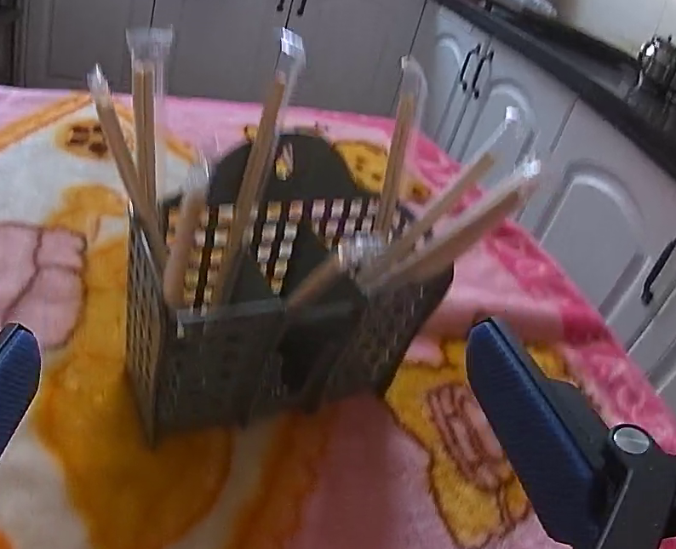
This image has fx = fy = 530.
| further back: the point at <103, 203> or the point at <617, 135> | The point at <617, 135> |
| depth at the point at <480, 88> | 1186mm |
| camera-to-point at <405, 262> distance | 300mm |
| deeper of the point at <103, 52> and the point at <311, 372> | The point at <103, 52> |
